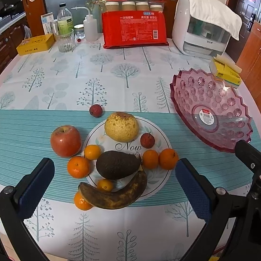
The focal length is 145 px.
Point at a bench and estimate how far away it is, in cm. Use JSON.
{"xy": [66, 69], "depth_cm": 47.2}
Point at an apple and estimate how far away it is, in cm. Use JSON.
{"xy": [65, 140], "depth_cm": 26.9}
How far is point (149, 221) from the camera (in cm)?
22.4
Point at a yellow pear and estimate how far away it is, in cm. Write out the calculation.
Location: (121, 126)
Endpoints: (105, 122), (138, 131)
Size in the image = sqrt((138 - 105)^2 + (131 - 122)^2) = 34 px
True size ≈ 7.2 cm
Depth = focal length * true size / size in the image = 145 * 7.2 / 34 = 30.7 cm
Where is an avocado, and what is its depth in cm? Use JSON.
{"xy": [116, 165], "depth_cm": 24.9}
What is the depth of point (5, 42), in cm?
109.1
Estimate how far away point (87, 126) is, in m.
0.345
